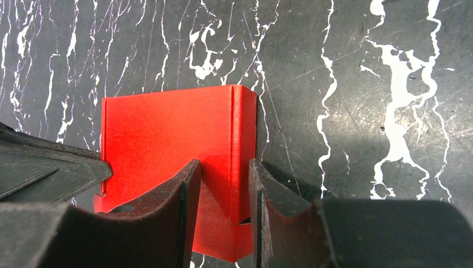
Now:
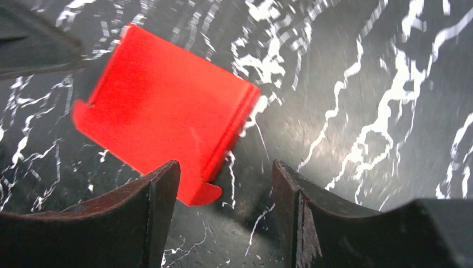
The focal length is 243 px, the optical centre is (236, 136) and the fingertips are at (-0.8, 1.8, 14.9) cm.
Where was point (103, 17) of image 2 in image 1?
[86, 113]
